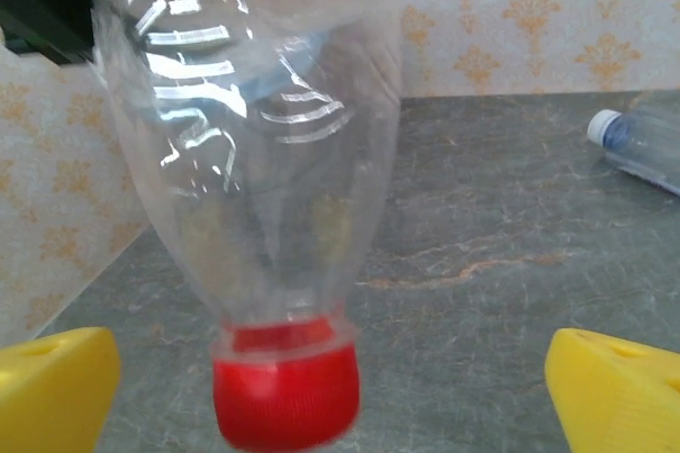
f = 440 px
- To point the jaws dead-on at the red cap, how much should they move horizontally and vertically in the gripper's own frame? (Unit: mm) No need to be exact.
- 9 mm to the left, 2 mm down
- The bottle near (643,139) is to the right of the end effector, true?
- Yes
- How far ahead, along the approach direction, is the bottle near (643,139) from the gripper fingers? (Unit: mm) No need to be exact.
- 311 mm
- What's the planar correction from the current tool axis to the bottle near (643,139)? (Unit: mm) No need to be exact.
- 288 mm to the right, 67 mm down
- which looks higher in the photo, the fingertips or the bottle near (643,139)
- The bottle near (643,139)
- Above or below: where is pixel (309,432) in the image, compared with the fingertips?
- Below
